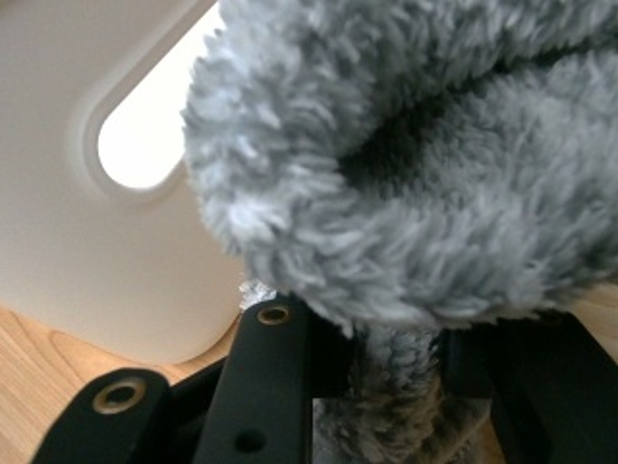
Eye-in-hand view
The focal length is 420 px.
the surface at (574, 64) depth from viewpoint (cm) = 5.6
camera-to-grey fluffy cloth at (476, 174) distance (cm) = 5.7
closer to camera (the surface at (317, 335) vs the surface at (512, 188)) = surface at (512, 188)
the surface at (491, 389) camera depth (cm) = 7.1
